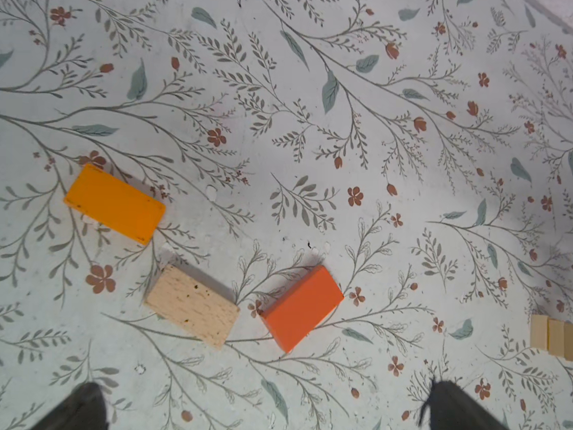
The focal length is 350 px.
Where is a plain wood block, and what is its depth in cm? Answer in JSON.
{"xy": [182, 300], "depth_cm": 23.1}
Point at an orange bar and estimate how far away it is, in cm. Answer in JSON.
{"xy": [107, 199], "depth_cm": 22.9}
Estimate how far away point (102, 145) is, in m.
0.247
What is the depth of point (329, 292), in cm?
26.4
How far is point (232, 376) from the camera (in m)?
0.246
